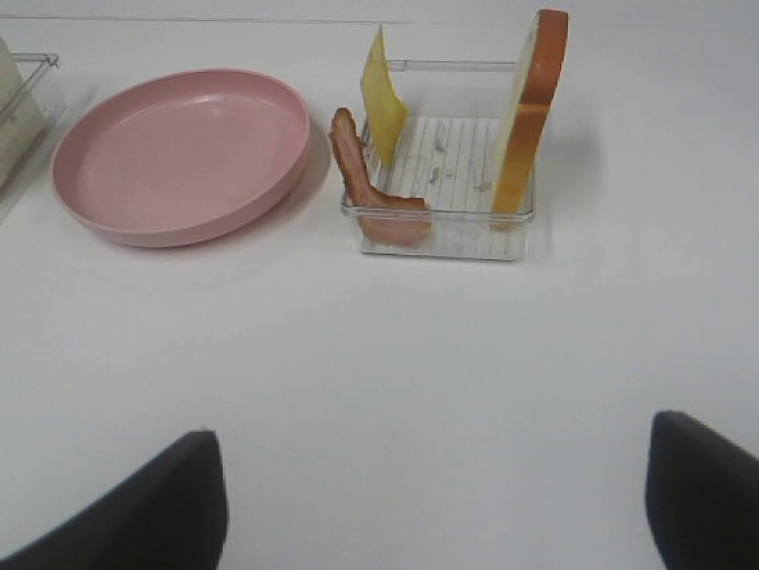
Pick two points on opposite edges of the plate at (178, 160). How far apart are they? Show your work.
True span ≈ 19.8 cm
Opposite edges: (53, 184), (308, 133)
Span in the image = √((308 − 53)² + (184 − 133)²) = 260 px
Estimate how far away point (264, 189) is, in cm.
49.3
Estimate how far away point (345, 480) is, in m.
0.376
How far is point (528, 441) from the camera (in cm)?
38.5
